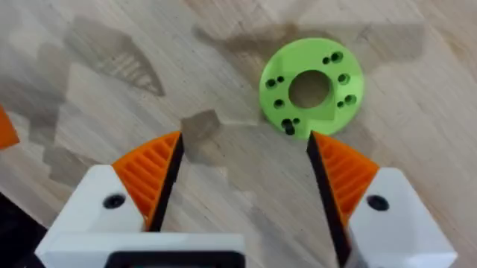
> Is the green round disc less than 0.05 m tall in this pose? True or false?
True
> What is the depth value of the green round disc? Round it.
Depth: 0.24 m.
